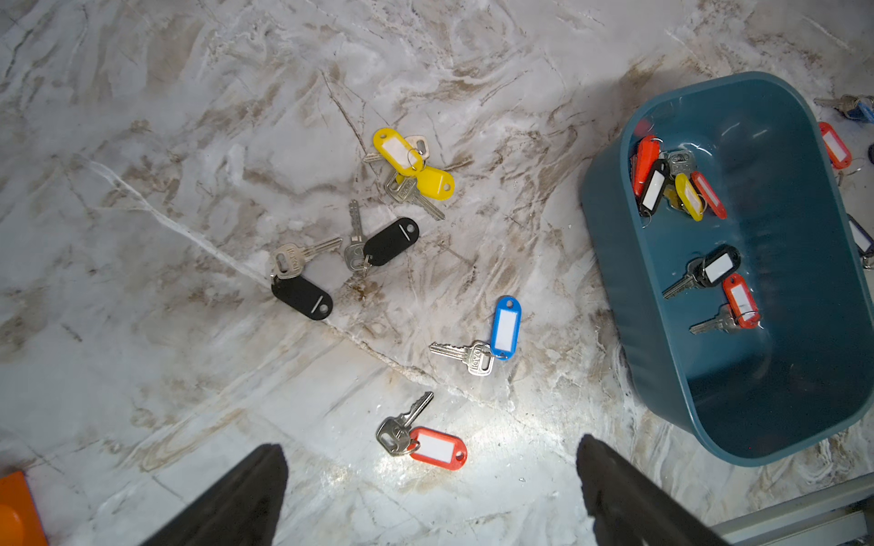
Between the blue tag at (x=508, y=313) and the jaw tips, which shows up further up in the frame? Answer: the blue tag at (x=508, y=313)
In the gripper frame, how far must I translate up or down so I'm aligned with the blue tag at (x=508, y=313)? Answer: down: 45 millimeters
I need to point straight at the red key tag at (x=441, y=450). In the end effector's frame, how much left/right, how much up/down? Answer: right: 7 millimeters, down: 127 millimeters
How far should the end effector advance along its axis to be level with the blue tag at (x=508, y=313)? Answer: 150 millimeters
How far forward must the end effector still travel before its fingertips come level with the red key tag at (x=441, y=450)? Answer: 96 millimeters
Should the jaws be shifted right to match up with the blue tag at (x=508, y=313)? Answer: yes
